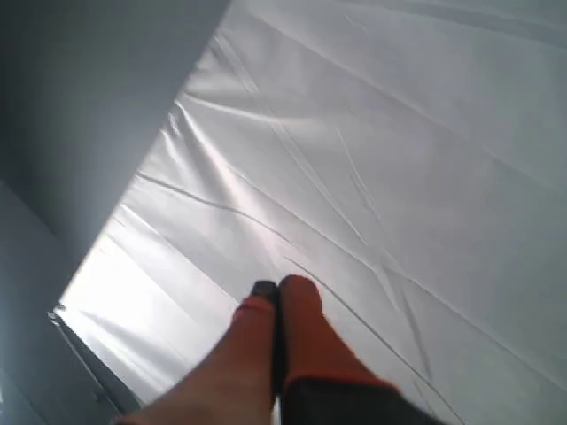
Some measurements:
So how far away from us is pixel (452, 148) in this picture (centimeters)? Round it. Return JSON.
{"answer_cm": 74}
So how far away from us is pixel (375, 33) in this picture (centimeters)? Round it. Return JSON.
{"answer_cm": 78}
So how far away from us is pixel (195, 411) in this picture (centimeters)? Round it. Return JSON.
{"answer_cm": 6}
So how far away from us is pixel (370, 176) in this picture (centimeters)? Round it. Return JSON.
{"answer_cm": 81}
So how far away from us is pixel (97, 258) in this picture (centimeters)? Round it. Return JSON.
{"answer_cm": 105}
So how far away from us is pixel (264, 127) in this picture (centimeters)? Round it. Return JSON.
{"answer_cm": 89}
